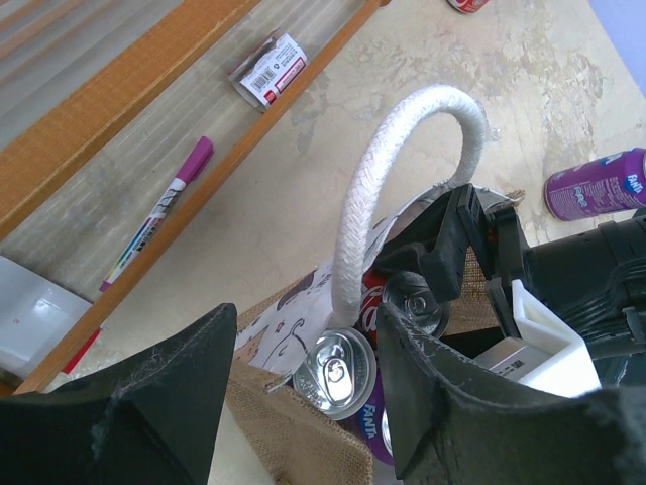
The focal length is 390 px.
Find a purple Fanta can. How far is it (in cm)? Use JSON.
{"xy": [604, 186], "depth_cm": 42.8}
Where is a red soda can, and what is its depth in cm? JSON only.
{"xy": [373, 280], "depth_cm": 25.7}
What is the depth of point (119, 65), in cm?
16.2
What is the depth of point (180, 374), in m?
0.09
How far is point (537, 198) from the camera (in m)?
0.50
